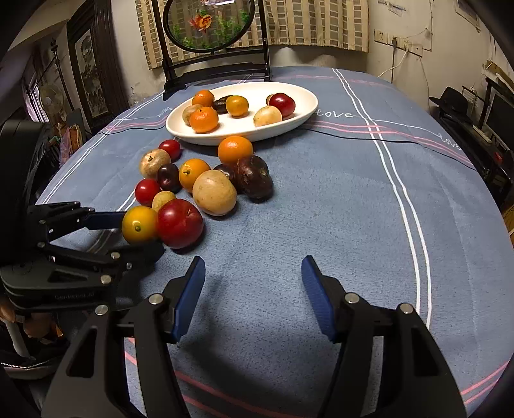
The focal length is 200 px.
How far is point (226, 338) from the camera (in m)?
0.104
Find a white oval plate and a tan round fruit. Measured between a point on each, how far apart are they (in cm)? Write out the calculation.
White oval plate: pixel (256, 92), depth ≈ 36.6 cm
Tan round fruit: pixel (215, 195), depth ≈ 15.5 cm
Difference in the image plane ≈ 24.0 cm
Depth difference = 36.6 - 15.5 = 21.1 cm
Total distance = sqrt(difference in the image plane^2 + depth difference^2) = sqrt(24.0^2 + 21.1^2) = 32.0 cm
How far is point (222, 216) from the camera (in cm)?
17.5
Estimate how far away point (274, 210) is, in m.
0.172
